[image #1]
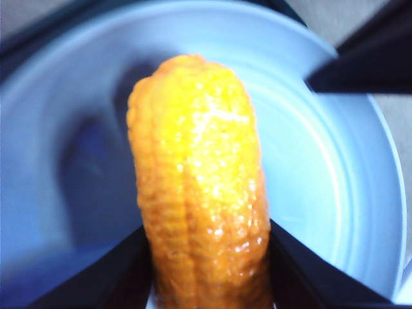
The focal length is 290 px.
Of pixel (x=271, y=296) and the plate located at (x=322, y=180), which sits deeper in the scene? the plate located at (x=322, y=180)
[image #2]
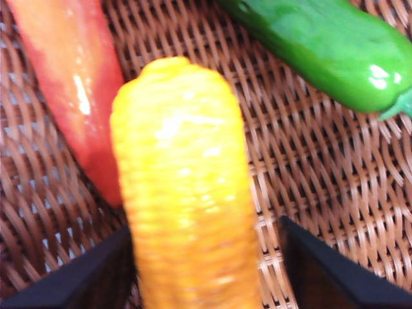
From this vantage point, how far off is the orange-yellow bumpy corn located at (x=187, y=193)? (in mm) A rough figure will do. approx. 92 millimetres
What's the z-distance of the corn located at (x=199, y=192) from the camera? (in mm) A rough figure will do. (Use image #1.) approx. 94 millimetres
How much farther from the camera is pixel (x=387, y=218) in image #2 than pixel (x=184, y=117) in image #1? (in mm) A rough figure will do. 45 millimetres
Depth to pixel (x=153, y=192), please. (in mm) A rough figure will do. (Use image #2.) approx. 94 millimetres
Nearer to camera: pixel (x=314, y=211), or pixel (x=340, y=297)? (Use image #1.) pixel (x=340, y=297)
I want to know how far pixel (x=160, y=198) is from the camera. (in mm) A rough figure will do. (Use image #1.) approx. 96 millimetres
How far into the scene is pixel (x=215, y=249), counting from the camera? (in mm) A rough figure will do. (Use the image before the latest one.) approx. 95 millimetres
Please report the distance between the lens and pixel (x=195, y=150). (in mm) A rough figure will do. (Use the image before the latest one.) approx. 93 millimetres
